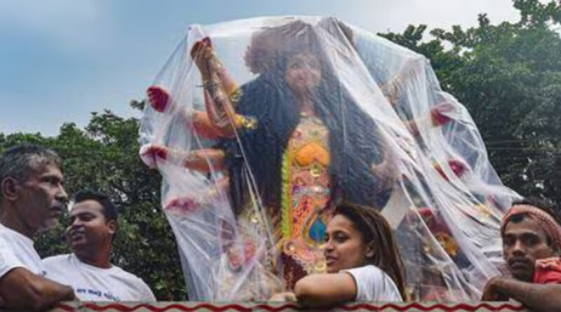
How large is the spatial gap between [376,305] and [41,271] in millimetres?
1089

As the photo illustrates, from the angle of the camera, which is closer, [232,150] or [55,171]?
[55,171]

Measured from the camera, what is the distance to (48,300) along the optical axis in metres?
2.14

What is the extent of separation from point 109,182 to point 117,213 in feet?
33.7

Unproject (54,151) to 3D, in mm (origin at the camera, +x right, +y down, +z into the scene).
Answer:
(-839, -18, 2990)

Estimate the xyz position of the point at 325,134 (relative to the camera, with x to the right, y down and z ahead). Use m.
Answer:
(0.22, -0.10, 3.96)

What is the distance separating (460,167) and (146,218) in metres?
9.09

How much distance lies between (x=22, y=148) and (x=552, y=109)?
12.3 m

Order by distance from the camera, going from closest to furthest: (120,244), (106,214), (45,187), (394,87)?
(45,187)
(106,214)
(394,87)
(120,244)

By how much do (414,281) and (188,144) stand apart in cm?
128

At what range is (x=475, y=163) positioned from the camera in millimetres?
4539

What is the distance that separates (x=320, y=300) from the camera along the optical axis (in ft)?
7.06

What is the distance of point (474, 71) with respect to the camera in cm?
1494

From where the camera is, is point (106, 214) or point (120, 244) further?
point (120, 244)

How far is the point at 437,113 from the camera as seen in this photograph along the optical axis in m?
4.57

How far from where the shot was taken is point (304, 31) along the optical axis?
419 cm

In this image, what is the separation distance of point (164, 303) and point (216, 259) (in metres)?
1.54

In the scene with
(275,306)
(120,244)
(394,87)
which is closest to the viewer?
(275,306)

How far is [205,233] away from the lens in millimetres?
3803

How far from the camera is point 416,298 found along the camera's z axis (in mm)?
3467

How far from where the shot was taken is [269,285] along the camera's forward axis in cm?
360

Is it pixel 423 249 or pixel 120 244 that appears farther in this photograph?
pixel 120 244

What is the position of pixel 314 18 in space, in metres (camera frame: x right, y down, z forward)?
(0.18, -0.72, 4.25)
